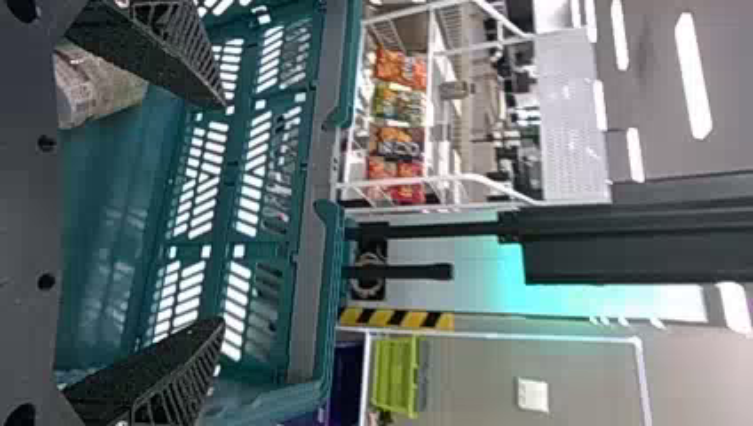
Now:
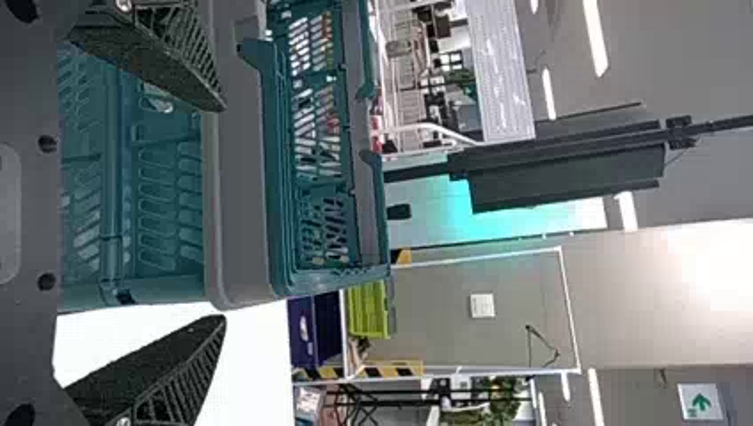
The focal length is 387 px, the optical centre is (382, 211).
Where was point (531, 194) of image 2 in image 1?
[602, 270]
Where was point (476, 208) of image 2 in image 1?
[529, 279]
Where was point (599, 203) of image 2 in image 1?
[695, 291]
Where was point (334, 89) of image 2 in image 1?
[300, 113]
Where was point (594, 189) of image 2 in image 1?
[688, 273]
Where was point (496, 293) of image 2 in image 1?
[551, 383]
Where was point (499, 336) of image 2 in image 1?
out of view
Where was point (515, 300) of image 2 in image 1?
[576, 396]
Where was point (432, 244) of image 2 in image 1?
[480, 311]
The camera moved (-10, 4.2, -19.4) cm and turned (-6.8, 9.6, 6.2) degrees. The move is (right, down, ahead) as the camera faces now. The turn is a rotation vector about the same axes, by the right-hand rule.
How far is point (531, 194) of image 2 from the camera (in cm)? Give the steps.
Same point in image 1: (602, 270)
Lens distortion: small
Without the rotation = (602, 270) rotated by (6.8, -9.6, -6.2) degrees = (524, 202)
Parallax in y = 202 − 194 = 8 px, too small to triangulate
Depth ≈ 153.2 cm
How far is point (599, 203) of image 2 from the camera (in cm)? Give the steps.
Same point in image 1: (695, 291)
Lens distortion: small
Without the rotation = (695, 291) rotated by (6.8, -9.6, -6.2) degrees = (601, 211)
Parallax in y = 211 − 203 = 8 px, too small to triangulate
Depth ≈ 210.6 cm
